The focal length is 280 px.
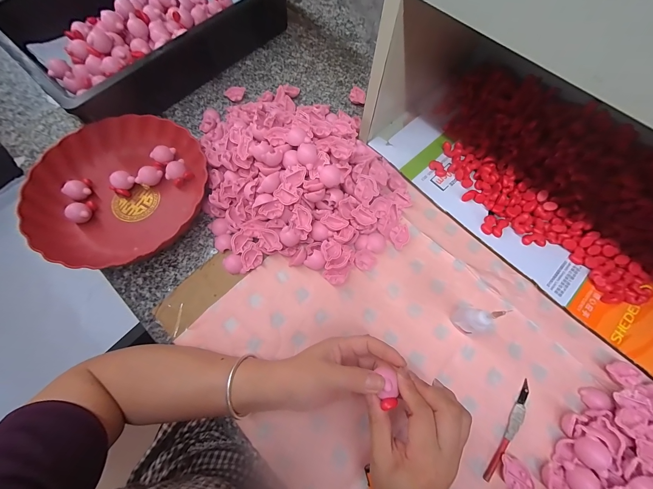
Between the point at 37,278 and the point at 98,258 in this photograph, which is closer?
the point at 98,258

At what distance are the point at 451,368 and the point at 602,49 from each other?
0.333 m

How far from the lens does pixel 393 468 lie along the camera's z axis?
0.745 feet

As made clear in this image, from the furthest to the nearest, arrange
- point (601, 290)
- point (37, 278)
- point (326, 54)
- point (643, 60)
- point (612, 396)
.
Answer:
point (37, 278), point (326, 54), point (601, 290), point (612, 396), point (643, 60)

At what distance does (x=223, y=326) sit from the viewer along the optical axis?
1.157 ft

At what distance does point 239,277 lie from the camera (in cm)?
37.9

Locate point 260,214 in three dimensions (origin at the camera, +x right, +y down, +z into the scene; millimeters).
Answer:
(-86, -39, 365)

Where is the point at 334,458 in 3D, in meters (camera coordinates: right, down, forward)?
(0.009, 0.237, 0.306)

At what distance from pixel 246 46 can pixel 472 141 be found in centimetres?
44.7

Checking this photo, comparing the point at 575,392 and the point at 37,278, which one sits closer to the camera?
the point at 575,392

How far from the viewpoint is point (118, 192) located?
1.365 ft

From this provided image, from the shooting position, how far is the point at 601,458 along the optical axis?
0.935ft

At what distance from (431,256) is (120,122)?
50.2 centimetres

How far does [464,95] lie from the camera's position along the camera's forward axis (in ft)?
1.544

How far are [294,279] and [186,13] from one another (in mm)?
515

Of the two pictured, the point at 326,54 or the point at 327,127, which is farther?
the point at 326,54

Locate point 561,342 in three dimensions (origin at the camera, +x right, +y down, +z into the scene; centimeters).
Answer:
(29.9, 12.5, 35.3)

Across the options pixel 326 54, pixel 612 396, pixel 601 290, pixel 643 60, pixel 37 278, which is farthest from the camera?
pixel 37 278

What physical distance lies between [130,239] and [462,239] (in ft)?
1.595

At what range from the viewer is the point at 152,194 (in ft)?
1.407

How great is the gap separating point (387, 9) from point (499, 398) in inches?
17.90

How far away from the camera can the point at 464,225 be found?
0.405m

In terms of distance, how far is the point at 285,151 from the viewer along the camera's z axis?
383 mm
